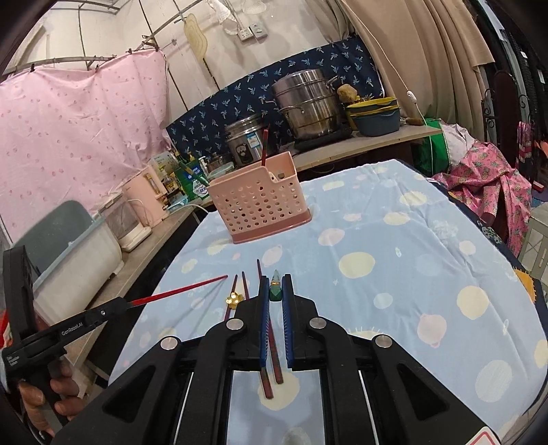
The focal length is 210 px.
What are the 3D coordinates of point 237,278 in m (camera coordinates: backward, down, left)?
(-0.371, 0.086, 0.068)

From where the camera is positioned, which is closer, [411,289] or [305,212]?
[411,289]

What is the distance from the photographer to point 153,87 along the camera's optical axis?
1032 millimetres

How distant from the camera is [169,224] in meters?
0.730

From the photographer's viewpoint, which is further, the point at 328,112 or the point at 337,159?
the point at 328,112

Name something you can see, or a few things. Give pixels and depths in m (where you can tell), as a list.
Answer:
- green chopstick (275, 286)
- red chopstick (178, 291)
- maroon chopsticks (274, 356): 0.217 m
- basket (260, 202): 0.425 m
- gold spoon (233, 300)

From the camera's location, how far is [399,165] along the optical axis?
19.84 inches

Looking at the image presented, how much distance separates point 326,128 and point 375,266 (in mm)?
792

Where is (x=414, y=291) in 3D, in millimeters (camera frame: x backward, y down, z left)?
(-208, 74, -167)

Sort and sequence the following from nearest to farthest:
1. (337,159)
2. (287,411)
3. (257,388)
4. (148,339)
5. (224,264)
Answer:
(287,411), (257,388), (148,339), (224,264), (337,159)

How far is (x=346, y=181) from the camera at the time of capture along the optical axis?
53.7 cm

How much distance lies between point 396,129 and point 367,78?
1.481 ft

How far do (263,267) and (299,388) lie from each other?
22.4 centimetres

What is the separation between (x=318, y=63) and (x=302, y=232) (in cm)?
114.6

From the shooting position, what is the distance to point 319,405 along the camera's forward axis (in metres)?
0.149

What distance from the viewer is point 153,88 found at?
1.033 metres

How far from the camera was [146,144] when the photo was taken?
109.3 cm

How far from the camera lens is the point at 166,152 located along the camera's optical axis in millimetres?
1295
